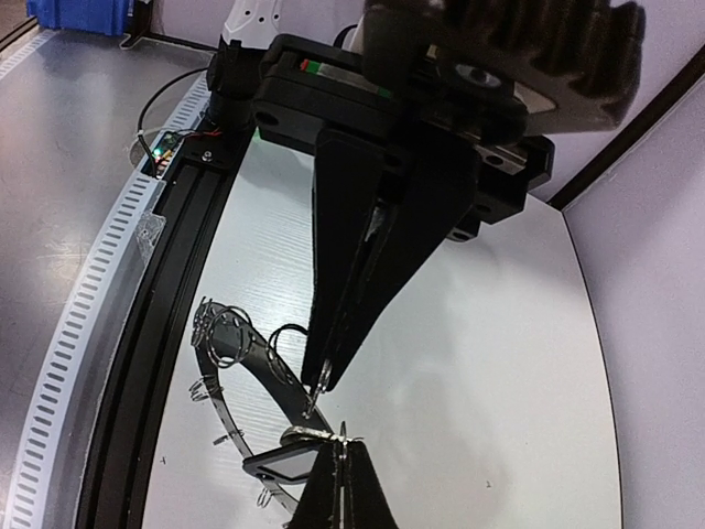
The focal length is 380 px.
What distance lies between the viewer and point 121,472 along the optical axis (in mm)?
256

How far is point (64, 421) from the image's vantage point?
253mm

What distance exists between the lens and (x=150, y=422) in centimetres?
29.0

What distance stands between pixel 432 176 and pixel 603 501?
646mm

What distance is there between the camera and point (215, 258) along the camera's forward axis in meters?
0.402

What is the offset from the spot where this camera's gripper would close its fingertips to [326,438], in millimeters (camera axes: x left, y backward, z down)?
(5, -3, -5)

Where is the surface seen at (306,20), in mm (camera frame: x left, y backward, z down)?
(63, -560, -426)

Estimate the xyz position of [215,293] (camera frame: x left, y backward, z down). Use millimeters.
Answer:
(134, -382, 29)

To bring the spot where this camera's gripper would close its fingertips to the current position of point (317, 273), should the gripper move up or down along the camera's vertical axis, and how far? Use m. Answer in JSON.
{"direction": "up", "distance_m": 0.050}

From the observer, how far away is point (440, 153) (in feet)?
0.333

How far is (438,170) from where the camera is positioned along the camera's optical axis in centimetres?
10.2

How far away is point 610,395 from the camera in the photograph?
565 millimetres

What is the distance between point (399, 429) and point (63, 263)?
40.1 cm

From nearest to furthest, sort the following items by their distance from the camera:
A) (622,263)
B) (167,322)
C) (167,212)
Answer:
(167,322) → (167,212) → (622,263)

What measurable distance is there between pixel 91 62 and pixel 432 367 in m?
0.715

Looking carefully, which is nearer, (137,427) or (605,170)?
(137,427)

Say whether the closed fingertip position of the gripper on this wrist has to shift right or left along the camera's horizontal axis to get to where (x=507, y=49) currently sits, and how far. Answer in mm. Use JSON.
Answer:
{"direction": "right", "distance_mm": 18}

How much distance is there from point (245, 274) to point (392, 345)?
0.615 ft

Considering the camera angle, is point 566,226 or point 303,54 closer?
point 303,54

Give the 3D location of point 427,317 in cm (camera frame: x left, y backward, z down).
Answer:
(-10.9, -47.5, 6.7)

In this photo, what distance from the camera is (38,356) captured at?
0.882 feet

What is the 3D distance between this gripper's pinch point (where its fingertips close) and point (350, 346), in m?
0.034

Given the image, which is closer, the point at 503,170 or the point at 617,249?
the point at 503,170

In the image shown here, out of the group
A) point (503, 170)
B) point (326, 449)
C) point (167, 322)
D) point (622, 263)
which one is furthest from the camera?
point (622, 263)

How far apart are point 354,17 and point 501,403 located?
64.4 centimetres

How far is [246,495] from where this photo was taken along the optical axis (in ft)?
0.949

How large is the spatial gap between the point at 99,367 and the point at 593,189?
39.31 inches
